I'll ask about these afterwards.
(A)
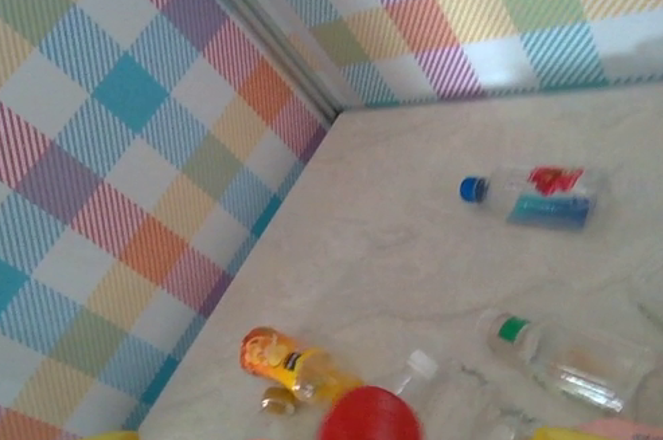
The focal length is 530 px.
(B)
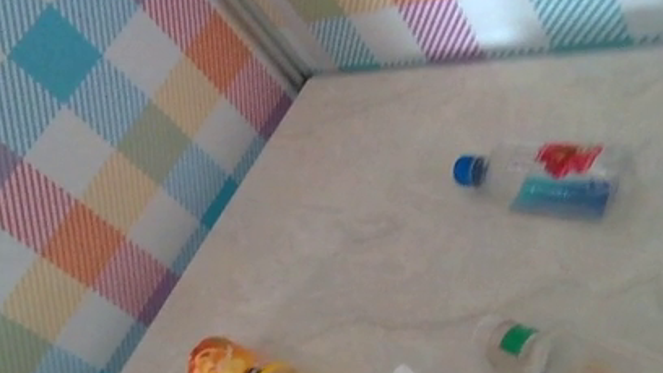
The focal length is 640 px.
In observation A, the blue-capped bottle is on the right.
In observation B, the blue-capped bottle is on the right.
